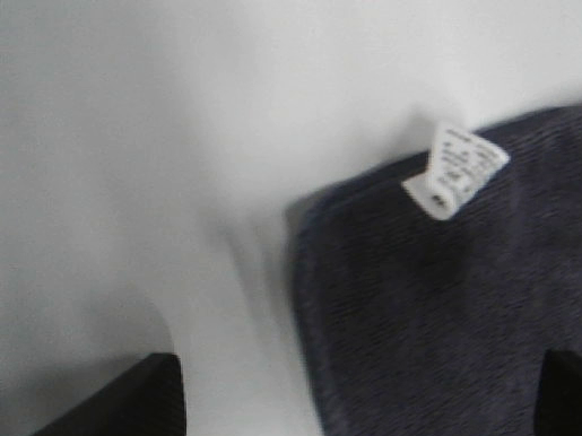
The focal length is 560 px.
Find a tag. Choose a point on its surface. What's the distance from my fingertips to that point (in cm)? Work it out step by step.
Where the fingertips would meet: at (359, 393), depth: about 12.1 cm
Tag: at (463, 163), depth: about 13.9 cm
Ahead = object depth - fingertip depth = 13.9 - 12.1 = 1.8 cm
Right of the fingertips: about 2.6 cm
Down from the fingertips: about -5.2 cm
Distance = sqrt(ahead^2 + right^2 + down^2) = sqrt(1.8^2 + 2.6^2 + (-5.2)^2) = 6.1 cm
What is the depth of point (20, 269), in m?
0.11
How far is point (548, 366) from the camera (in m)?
0.12
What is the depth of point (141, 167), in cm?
11.6
